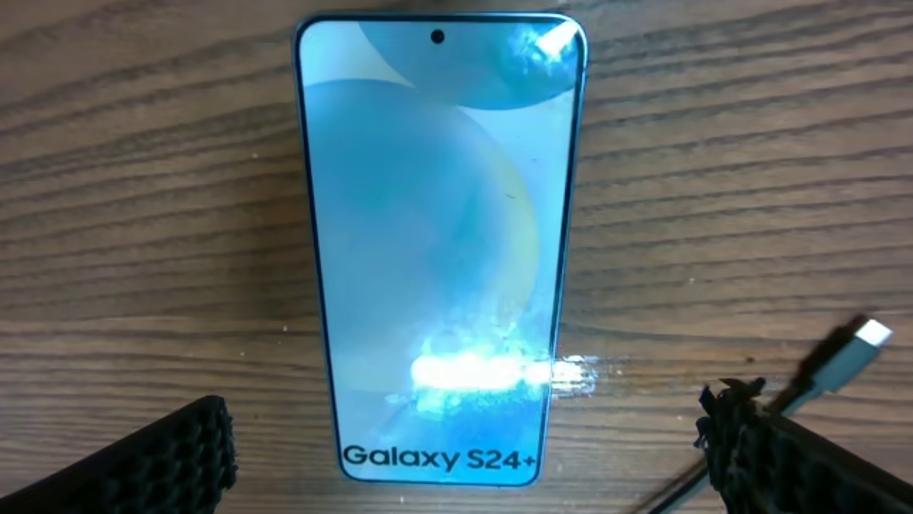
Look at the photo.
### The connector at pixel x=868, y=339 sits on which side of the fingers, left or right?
right

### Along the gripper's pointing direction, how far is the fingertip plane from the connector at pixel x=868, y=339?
approximately 5cm

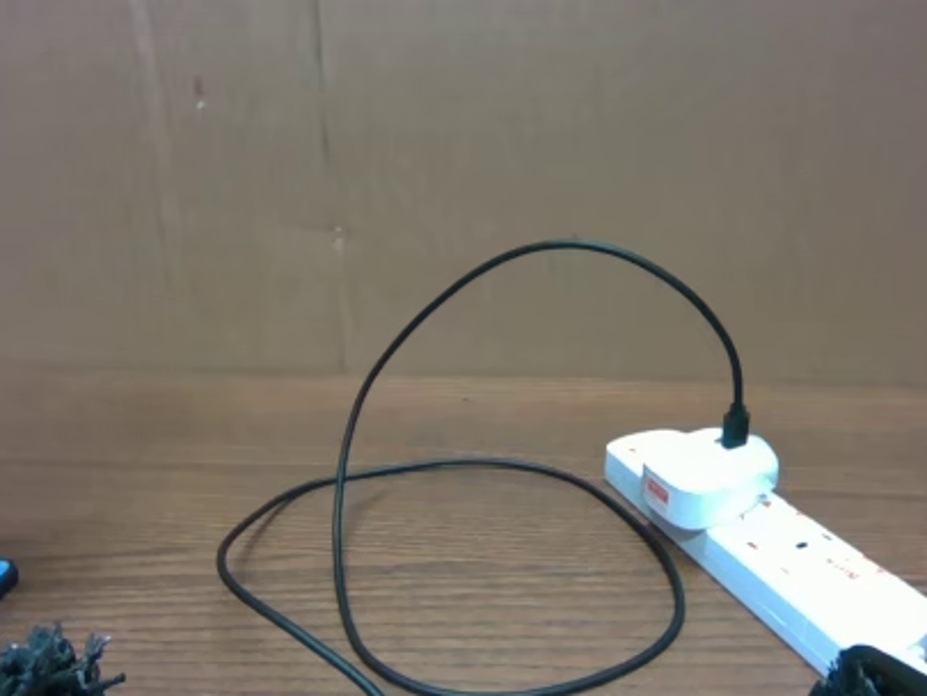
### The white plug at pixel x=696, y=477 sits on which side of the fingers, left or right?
right

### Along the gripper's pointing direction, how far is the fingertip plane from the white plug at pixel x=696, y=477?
approximately 26cm

